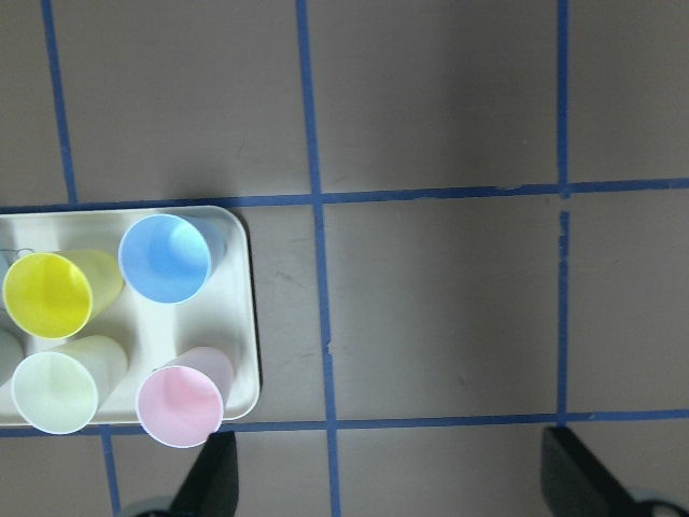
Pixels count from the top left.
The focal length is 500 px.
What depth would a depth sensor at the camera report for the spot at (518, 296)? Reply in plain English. Along the camera's viewing axis, the spot at (518, 296) is 50.9cm out.
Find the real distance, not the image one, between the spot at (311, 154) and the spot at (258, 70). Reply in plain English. Measured in 3D, the distance from the spot at (311, 154) to the spot at (258, 70) is 8.8cm.
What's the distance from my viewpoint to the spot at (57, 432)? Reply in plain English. Relative to the camera, the spot at (57, 432) sits at a depth of 44.5cm.
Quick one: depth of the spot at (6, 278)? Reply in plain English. Looking through the camera, the spot at (6, 278) is about 42.2cm away.
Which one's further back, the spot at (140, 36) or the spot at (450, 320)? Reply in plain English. Of the spot at (140, 36) and the spot at (450, 320), the one farther from the camera is the spot at (450, 320).
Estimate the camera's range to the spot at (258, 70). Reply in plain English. The spot at (258, 70) sits 45.8cm from the camera.
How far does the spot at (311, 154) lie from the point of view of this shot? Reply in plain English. From where the picture was taken, the spot at (311, 154) is about 47.6cm away.
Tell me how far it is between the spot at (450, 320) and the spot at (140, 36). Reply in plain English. Straight-line distance, the spot at (450, 320) to the spot at (140, 36): 39.6cm.
